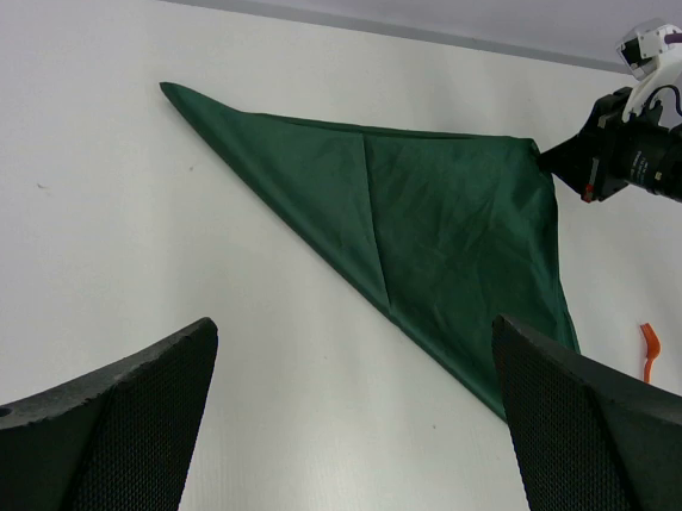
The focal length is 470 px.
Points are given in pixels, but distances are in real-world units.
Input: Checking: how far is the spot at (627,305) from the spot at (612,206)? Roughly is fine.
Output: Approximately 15cm
Input: distance camera the spot at (17,159)
Roughly is fine.
Output: Approximately 42cm
Input: Which one is deeper in the image, the spot at (358,497) or the spot at (627,305)?
Output: The spot at (627,305)
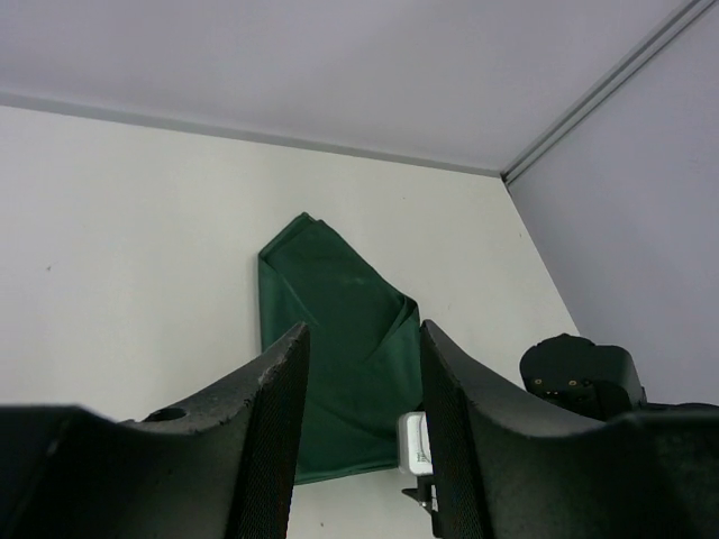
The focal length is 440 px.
Input: Checking: how far is the spot at (524,327) from the spot at (546,422)? Roughly is fine.
Output: Approximately 69cm
Input: distance camera the spot at (546,422)
Roughly is fine.
Output: Approximately 7cm
Input: Which one is deeper in the image, the spot at (524,327) or the spot at (233,69)?
Output: The spot at (524,327)
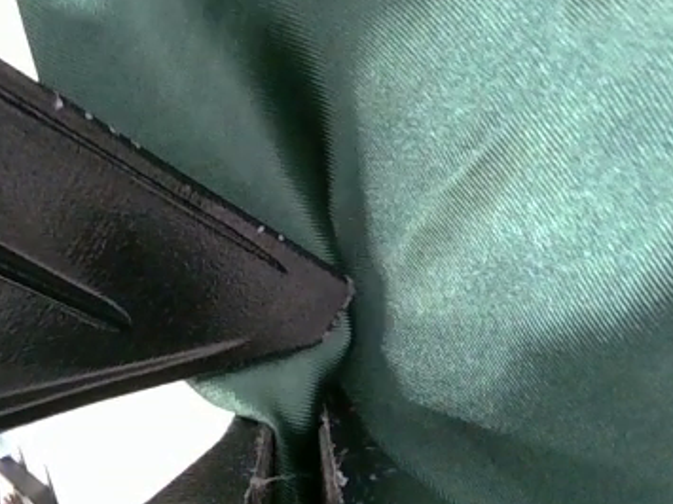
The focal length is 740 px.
Input: Checking: how far is the spot at (222,476) from the spot at (637,450)? Roughly is fine.
Output: Approximately 6cm
Input: distance camera the spot at (222,476)
Roughly is fine.
Output: Approximately 10cm
Input: Which one is deeper in the image, the spot at (601,372) or the spot at (361,328)?
Output: The spot at (361,328)
